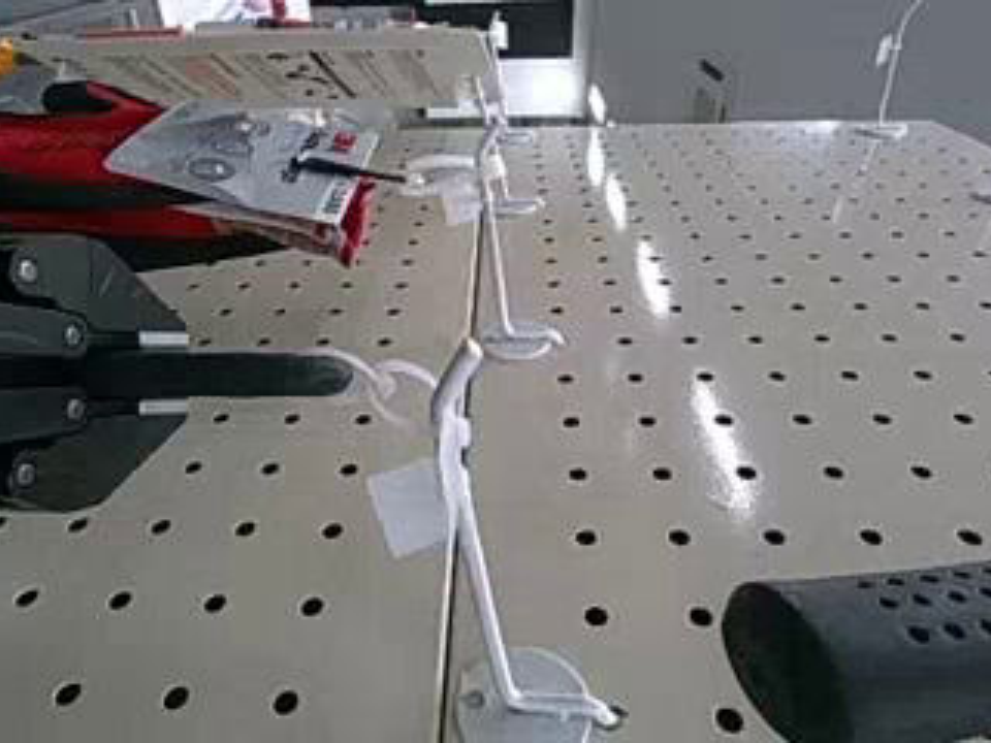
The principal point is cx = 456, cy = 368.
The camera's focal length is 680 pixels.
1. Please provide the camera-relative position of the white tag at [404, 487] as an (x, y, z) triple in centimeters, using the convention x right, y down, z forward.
(-1.0, 2.2, 12.6)
